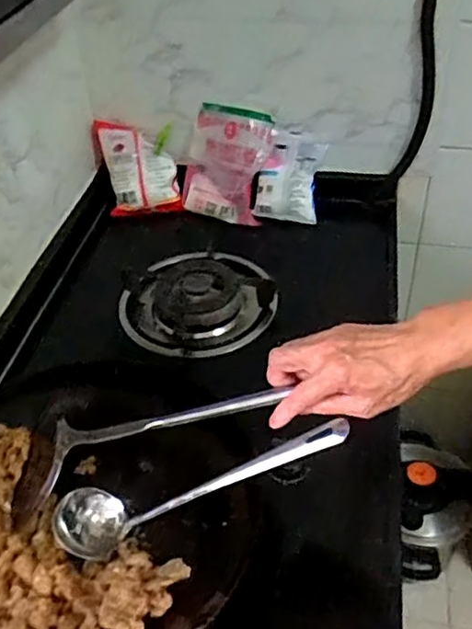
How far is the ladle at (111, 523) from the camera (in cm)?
57.7
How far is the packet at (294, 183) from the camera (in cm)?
114.5
